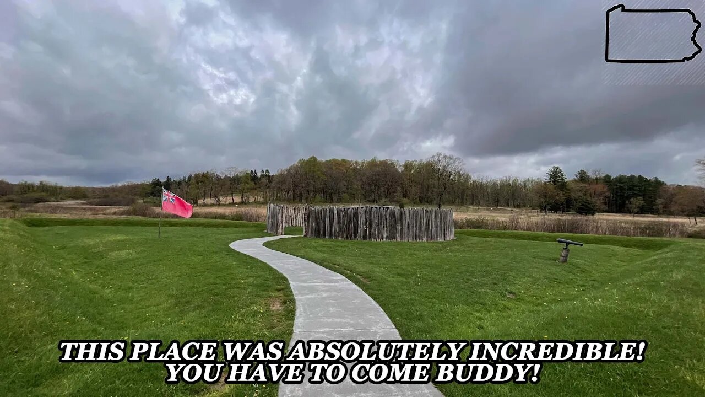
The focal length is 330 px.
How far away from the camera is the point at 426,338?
4.55 metres

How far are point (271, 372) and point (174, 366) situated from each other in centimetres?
117

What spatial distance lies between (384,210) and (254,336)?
1301cm

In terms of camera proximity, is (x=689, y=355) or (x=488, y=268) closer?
(x=689, y=355)

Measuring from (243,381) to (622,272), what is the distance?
41.6 feet

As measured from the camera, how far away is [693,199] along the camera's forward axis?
47062mm

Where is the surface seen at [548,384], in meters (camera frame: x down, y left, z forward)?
(1.93, -2.04, 3.40)

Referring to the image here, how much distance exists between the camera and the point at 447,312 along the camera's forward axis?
5.98 metres

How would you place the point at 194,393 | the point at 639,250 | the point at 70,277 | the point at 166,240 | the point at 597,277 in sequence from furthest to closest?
1. the point at 639,250
2. the point at 166,240
3. the point at 597,277
4. the point at 70,277
5. the point at 194,393

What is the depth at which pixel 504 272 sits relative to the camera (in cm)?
1000

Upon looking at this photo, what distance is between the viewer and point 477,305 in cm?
666

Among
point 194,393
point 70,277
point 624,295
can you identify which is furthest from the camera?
point 70,277

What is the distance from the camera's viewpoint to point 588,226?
88.3 ft

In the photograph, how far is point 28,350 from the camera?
4008 millimetres

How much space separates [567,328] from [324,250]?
9.53 m

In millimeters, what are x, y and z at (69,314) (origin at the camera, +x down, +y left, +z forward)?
(1915, 4693, 5418)

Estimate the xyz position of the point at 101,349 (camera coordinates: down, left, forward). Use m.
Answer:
(1.91, 3.17, 4.13)

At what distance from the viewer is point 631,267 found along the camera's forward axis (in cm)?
1179

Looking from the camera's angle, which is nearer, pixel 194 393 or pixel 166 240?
pixel 194 393

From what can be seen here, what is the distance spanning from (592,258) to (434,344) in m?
13.7

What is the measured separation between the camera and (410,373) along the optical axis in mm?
3494

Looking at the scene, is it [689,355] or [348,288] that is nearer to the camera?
[689,355]

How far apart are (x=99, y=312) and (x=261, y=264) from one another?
3.97 metres
